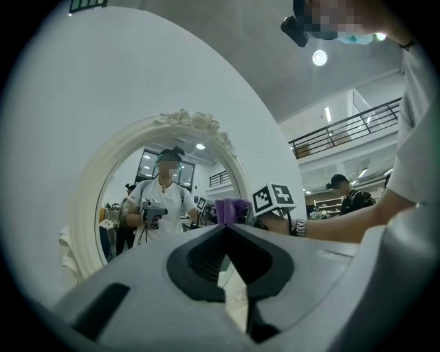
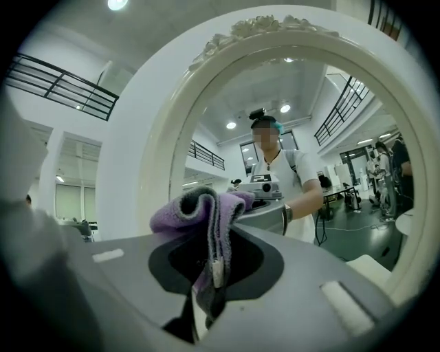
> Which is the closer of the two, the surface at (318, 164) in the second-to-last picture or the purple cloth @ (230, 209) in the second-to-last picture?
purple cloth @ (230, 209) in the second-to-last picture
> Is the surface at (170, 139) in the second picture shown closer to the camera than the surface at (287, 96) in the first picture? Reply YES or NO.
YES
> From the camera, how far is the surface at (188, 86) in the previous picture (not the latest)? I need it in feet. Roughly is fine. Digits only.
1
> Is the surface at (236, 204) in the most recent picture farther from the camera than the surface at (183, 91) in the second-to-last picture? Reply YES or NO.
NO
